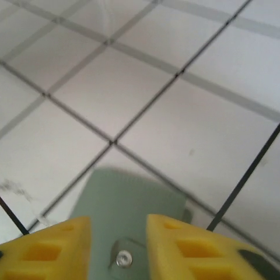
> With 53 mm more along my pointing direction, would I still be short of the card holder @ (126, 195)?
Yep
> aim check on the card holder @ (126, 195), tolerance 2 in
Yep
